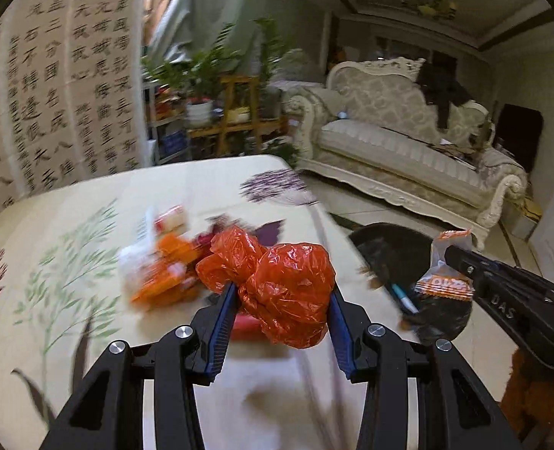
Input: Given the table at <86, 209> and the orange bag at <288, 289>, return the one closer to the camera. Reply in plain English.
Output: In the depth comparison of the table at <86, 209> and the orange bag at <288, 289>, the closer one is the orange bag.
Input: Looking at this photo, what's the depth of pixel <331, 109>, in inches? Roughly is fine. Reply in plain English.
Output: The range from the camera to pixel <331, 109> is 62 in.
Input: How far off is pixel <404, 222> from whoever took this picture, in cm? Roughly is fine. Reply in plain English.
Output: Pixel <404, 222> has a depth from the camera of 144 cm.
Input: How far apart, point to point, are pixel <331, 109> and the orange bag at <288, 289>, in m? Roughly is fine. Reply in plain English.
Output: The segment joining pixel <331, 109> and the orange bag at <288, 289> has a length of 1.78 m.
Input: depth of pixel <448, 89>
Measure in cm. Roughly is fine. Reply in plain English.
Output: The estimated depth of pixel <448, 89> from the camera is 135 cm.
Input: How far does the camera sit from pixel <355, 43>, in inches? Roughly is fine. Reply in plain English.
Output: Looking through the camera, pixel <355, 43> is about 154 in away.
